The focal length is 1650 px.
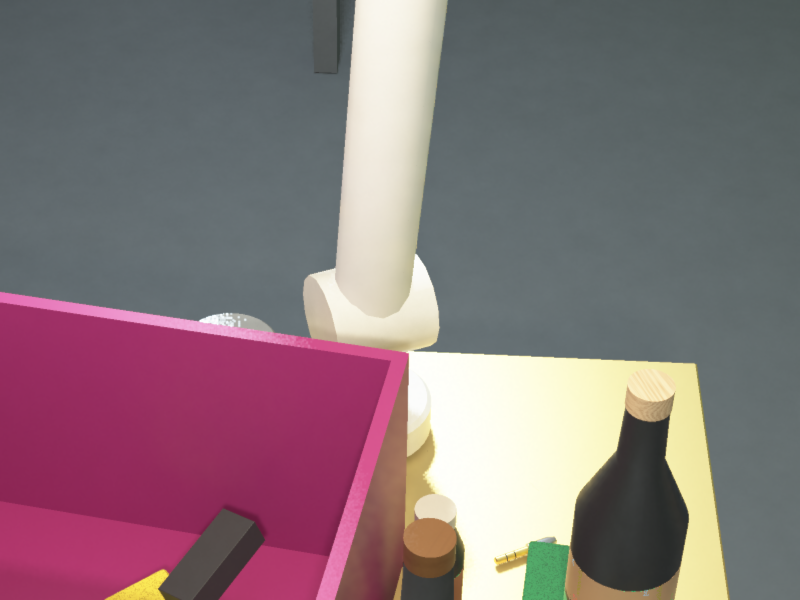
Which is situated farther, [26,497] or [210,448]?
[26,497]

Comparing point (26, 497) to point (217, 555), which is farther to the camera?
point (26, 497)

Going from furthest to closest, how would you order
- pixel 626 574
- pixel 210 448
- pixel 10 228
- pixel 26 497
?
pixel 10 228 → pixel 26 497 → pixel 210 448 → pixel 626 574

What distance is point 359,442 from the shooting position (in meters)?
1.217

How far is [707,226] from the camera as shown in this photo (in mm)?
2796

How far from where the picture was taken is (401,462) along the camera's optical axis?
1207 mm

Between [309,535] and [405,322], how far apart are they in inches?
7.25

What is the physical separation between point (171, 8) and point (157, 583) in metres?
2.250

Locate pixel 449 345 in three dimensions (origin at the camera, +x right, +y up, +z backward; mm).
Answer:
(77, -70, -2548)

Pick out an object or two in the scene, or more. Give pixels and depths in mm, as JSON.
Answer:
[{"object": "bottle", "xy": [631, 507], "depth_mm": 1060}]

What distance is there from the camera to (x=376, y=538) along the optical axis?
113.4 cm

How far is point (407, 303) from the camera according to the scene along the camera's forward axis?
51.58 inches

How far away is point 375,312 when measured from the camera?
4.257 ft

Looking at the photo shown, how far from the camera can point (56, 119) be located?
301.3cm

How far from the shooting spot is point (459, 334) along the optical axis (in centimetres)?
256.9

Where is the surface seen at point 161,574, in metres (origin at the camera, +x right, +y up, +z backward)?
(-0.182, -0.209, -1.254)

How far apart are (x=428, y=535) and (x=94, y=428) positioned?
0.425m

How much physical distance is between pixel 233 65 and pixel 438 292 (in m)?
0.780
